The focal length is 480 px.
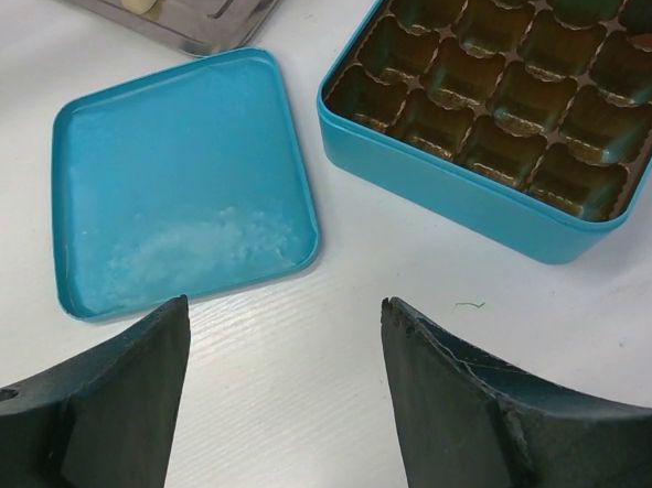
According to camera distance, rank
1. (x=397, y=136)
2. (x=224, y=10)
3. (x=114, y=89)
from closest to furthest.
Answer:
1. (x=397, y=136)
2. (x=114, y=89)
3. (x=224, y=10)

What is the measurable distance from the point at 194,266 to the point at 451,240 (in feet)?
0.562

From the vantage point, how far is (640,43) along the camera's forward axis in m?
0.303

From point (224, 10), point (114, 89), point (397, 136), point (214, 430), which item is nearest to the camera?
point (214, 430)

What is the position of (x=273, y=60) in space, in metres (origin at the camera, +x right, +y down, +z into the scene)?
(-0.041, -0.142, 0.366)

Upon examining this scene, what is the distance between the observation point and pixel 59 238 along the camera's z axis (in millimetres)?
333

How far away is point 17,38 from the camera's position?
0.412 metres

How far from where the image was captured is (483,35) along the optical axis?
32.4cm

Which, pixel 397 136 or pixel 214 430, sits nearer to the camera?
pixel 214 430

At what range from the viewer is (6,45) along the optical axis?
0.411 m

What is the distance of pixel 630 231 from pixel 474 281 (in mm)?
99

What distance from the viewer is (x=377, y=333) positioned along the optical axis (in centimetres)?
29.8

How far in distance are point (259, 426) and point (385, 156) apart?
180 mm

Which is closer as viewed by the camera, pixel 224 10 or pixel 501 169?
pixel 501 169

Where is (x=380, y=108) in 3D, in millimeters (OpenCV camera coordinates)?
(34, -88, 313)

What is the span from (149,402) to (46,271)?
28.3cm

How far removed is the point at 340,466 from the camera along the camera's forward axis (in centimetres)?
27.4

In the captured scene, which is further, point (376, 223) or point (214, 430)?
point (376, 223)

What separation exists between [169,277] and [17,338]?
11.8 cm

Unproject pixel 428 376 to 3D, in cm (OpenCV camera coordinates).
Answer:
(2.1, 2.8, 10.1)

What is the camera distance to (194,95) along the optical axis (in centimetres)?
36.8

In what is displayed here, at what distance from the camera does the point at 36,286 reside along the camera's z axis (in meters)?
0.328

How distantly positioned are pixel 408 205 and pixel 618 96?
144 mm
